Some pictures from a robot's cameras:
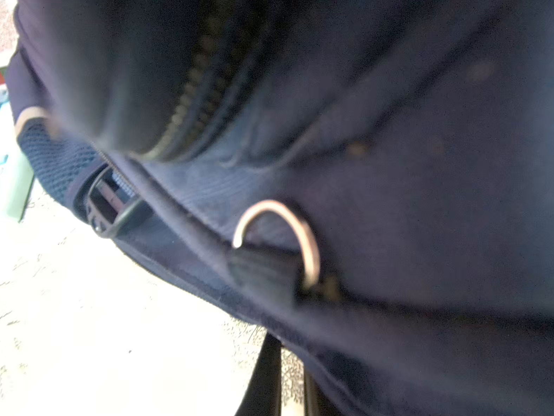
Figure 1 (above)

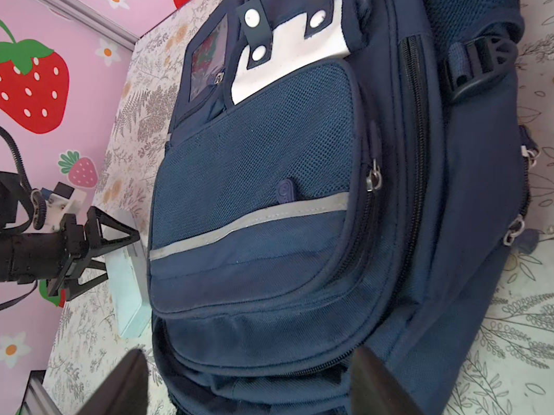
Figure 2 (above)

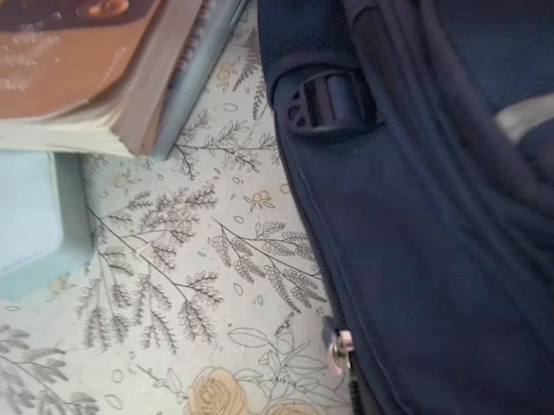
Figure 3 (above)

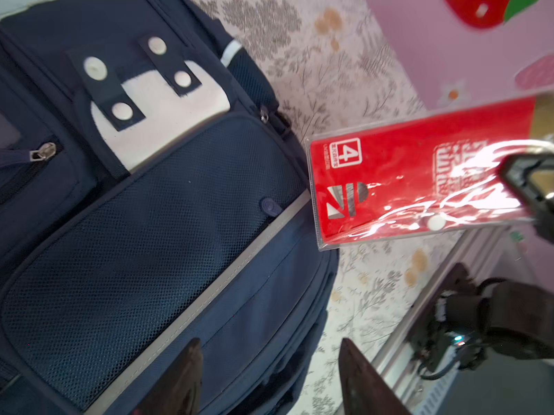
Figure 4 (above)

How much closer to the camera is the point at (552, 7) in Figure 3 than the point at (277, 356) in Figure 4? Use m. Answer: 0.093 m
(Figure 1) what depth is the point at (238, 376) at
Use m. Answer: ~0.130 m
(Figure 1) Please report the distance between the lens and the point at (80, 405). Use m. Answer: ~0.150 m
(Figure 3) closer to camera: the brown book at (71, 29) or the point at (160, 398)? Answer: the point at (160, 398)
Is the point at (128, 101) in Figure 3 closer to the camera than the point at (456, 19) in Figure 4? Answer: yes
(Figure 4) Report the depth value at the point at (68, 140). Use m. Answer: ~0.179 m
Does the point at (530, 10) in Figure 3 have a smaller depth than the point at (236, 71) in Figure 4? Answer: yes
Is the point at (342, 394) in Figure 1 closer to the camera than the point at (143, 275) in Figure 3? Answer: yes
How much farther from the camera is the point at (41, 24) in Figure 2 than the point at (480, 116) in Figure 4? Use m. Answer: 0.530 m
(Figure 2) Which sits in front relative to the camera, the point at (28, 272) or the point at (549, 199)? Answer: the point at (549, 199)
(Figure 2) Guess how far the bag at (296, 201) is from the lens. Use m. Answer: ~0.209 m
